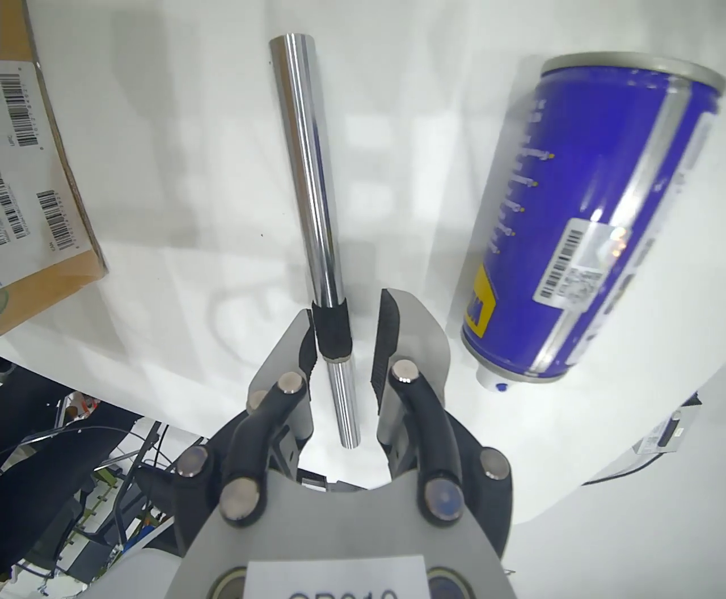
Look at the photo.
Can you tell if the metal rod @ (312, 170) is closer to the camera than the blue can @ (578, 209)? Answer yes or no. No.
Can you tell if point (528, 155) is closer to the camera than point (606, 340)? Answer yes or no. Yes.
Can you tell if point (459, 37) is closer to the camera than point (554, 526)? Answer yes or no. Yes.
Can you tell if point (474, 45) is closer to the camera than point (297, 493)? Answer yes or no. No.
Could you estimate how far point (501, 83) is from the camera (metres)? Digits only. 0.09
